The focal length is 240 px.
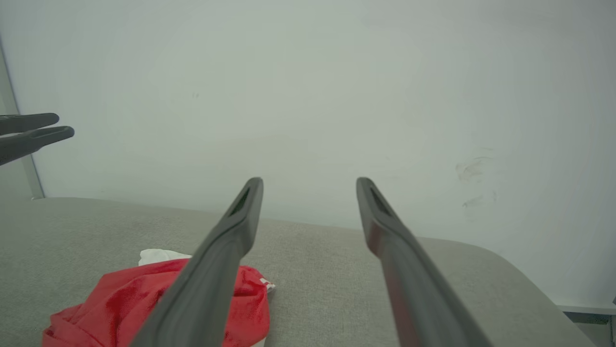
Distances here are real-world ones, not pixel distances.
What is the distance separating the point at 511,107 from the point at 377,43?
0.350m

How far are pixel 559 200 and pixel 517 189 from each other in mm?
119

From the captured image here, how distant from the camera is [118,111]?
0.664m

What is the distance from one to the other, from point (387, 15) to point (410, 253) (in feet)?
1.962

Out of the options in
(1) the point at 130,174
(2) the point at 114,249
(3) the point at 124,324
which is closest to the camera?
(3) the point at 124,324

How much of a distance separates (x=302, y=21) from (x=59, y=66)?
727mm

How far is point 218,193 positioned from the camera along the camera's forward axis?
0.691 meters

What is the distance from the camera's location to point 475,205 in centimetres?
60.2

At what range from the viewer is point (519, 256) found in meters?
0.624

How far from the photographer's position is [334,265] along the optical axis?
0.360 metres

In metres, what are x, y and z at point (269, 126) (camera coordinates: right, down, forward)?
(-0.099, -0.117, 0.617)

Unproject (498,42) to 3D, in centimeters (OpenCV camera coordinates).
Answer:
(42.4, -28.4, 49.8)

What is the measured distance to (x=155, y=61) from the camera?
611mm

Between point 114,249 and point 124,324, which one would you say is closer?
point 124,324

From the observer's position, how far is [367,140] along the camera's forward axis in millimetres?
594

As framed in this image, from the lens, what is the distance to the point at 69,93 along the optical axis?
67.0cm

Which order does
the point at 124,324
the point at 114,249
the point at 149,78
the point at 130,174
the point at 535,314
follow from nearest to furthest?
the point at 124,324
the point at 535,314
the point at 114,249
the point at 149,78
the point at 130,174

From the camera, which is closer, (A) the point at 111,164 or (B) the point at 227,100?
(B) the point at 227,100

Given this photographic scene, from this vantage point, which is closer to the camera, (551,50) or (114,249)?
(114,249)

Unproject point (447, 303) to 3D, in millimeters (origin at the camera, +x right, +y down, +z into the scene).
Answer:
(34, 32, 55)

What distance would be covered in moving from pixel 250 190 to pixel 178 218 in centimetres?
46.1

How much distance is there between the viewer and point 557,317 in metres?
0.294

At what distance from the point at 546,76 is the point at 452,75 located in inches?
8.33
